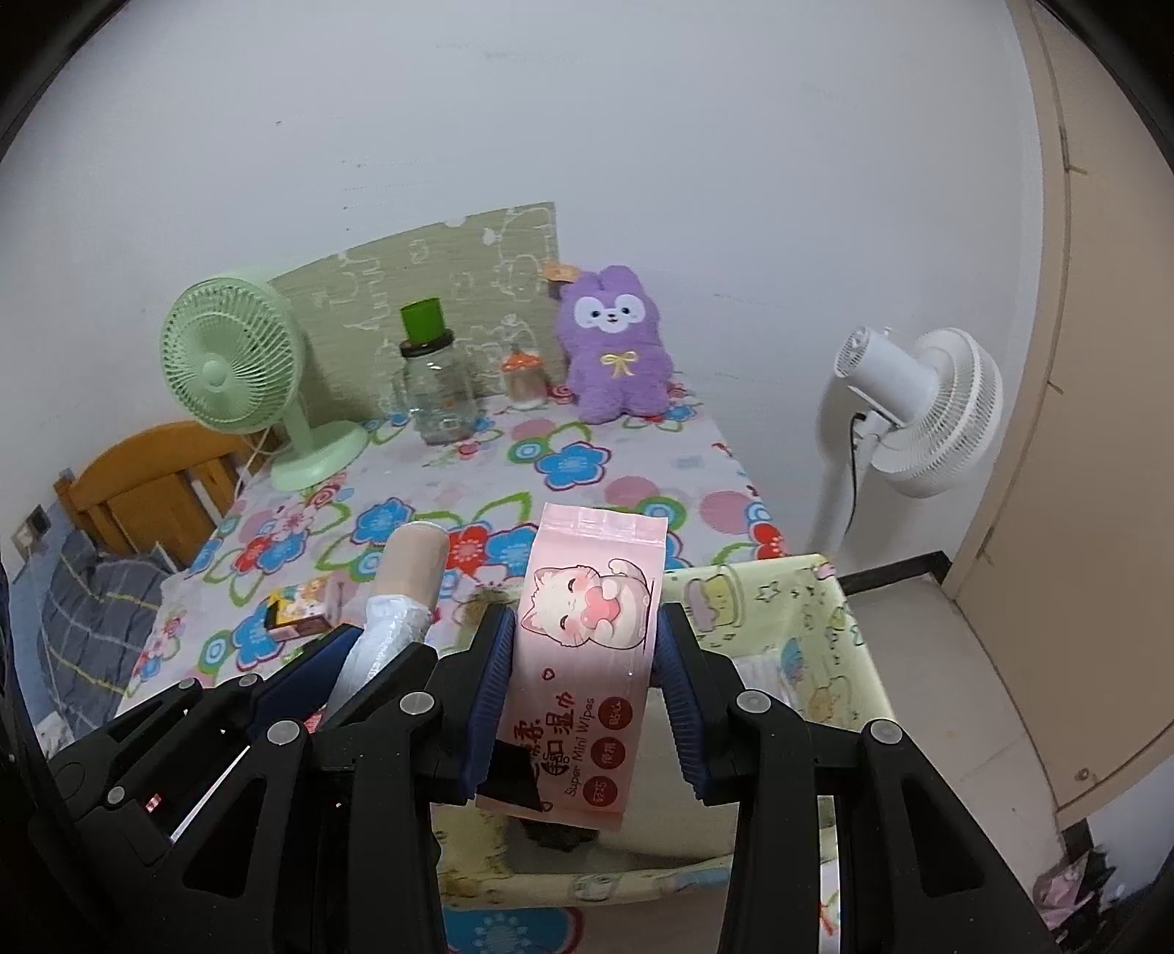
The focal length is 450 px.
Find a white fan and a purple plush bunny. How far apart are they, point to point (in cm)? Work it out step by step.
White fan: pixel (935, 395), depth ≈ 50.4 cm
Purple plush bunny: pixel (621, 365), depth ≈ 53.8 cm
Difference in the image plane ≈ 47.3 cm
Depth difference = 53.8 - 50.4 = 3.4 cm
Straight-line distance = sqrt(difference in the image plane^2 + depth difference^2) = sqrt(47.3^2 + 3.4^2) = 47.4 cm
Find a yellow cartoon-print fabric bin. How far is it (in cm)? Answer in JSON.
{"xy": [784, 610], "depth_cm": 24.1}
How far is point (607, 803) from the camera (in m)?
0.102
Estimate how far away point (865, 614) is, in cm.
107.6
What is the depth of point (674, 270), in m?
0.595
